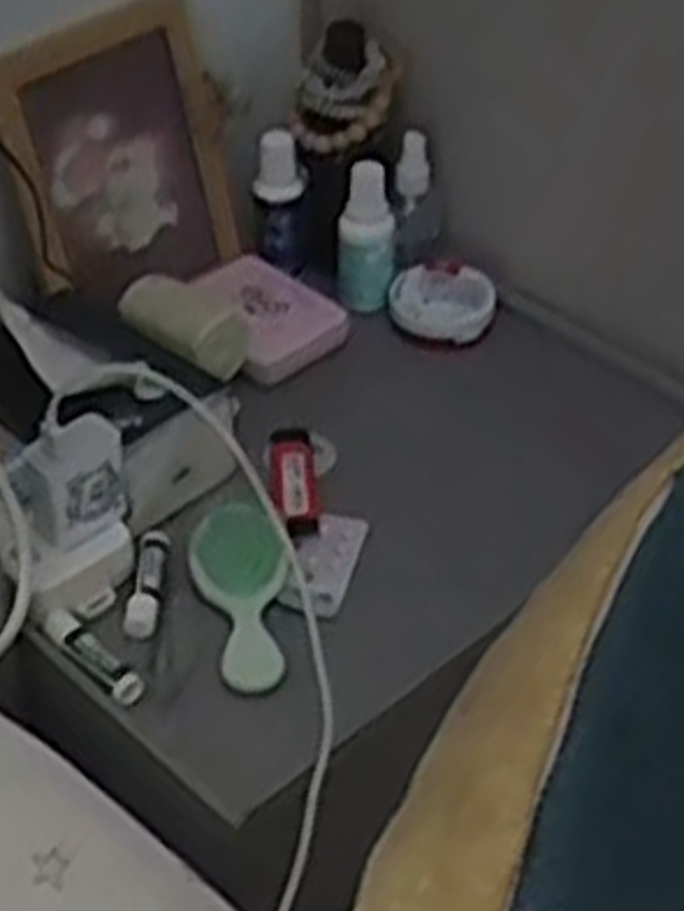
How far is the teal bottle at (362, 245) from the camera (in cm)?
105.5
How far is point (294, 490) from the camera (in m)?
0.920
